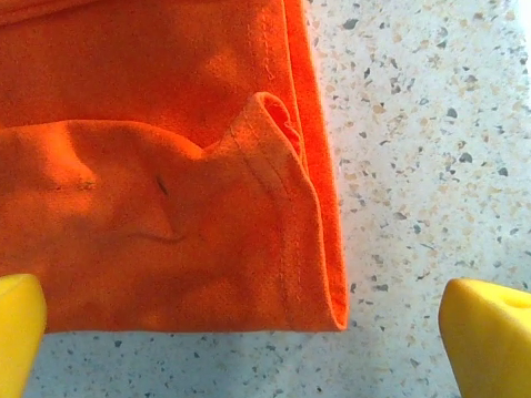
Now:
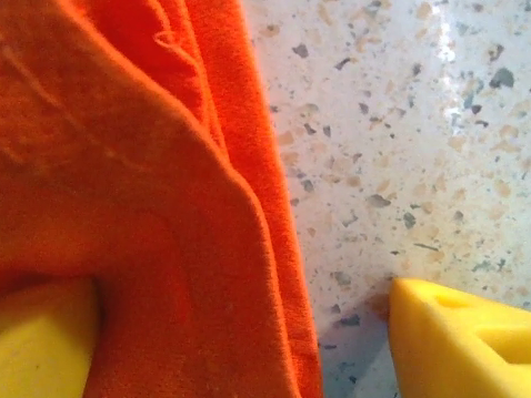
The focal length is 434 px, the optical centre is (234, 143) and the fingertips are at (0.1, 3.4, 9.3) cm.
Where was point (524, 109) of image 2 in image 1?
[479, 175]
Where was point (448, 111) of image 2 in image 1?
[437, 171]
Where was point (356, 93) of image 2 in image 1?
[389, 158]
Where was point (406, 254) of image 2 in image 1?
[415, 249]
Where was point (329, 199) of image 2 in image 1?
[373, 211]
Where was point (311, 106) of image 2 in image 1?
[366, 162]
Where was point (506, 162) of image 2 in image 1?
[470, 202]
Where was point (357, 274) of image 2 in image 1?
[387, 257]
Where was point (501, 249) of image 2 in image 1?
[471, 254]
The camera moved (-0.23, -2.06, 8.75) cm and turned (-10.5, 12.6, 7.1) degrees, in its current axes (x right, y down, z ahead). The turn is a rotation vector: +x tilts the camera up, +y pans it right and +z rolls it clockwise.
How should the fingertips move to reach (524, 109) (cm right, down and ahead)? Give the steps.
Same point in image 1: (479, 175)
Lens distortion: small
Without the rotation = (479, 175) rotated by (10.5, -12.6, -7.1) degrees = (364, 73)
Disparity in x = 364 - 524 = -160 px
Pixels from centre = 364 - 234 = 130 px
Depth = (focal length * move right - pixels from centre * move ahead) / disparity = (434 * (-0.23) - 130 * 8.75) / (-160) = (-99.82 - 1137.5) / (-160) = -1237.32 / (-160) = 7.7 cm
Right of the camera = (x - centre x) * depth / focal length = (524 - 234) * 7.7 / 434 = 5.1 cm
Down from the camera = (y - centre y) * depth / focal length = (109 - 143) * 7.7 / 434 = -0.6 cm
From the fingertips = (right, down, depth) - fingertips = (5.1, -0.6, 7.7) - (0.1, 3.4, 9.3) = (5.0, -4.0, -1.6) cm
Between the fingers? no
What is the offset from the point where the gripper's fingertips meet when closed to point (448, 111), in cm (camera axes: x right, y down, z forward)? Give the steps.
Same point in image 1: (437, 171)
Lens distortion: small
Without the rotation = (437, 171) rotated by (10.5, -12.6, -7.1) degrees = (328, 74)
Disparity in x = 328 - 448 = -120 px
Pixels from centre = 328 - 234 = 94 px
Depth = (focal length * move right - pixels from centre * move ahead) / disparity = (434 * (-0.23) - 94 * 8.75) / (-120) = (-99.82 - 822.5) / (-120) = -922.32 / (-120) = 7.7 cm
Right of the camera = (x - centre x) * depth / focal length = (448 - 234) * 7.7 / 434 = 3.8 cm
Down from the camera = (y - centre y) * depth / focal length = (111 - 143) * 7.7 / 434 = -0.6 cm
From the fingertips = (right, down, depth) - fingertips = (3.8, -0.6, 7.7) - (0.1, 3.4, 9.3) = (3.7, -4.0, -1.6) cm
Between the fingers? no
